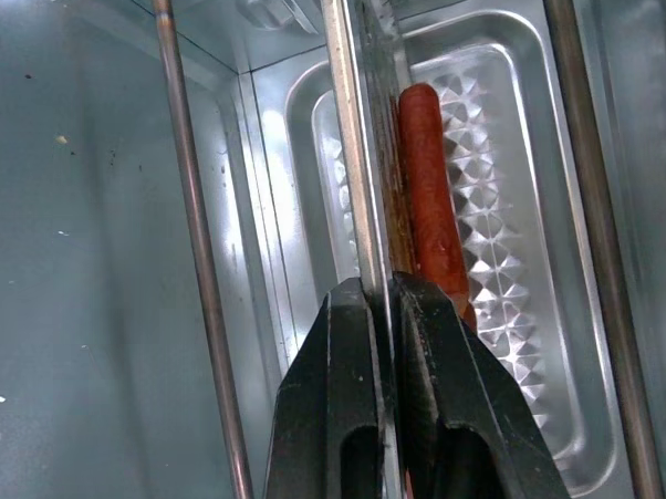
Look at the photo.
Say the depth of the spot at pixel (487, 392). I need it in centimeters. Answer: 6.2 centimeters from the camera.
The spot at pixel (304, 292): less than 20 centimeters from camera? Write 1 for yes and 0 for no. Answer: 0
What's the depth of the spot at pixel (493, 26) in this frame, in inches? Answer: Estimated at 8.6 inches.
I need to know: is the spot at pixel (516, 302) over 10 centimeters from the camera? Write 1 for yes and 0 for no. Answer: 1
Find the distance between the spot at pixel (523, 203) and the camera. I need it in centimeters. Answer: 21.9 centimeters.
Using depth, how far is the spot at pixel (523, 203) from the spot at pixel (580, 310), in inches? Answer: About 2.3 inches, straight-line.
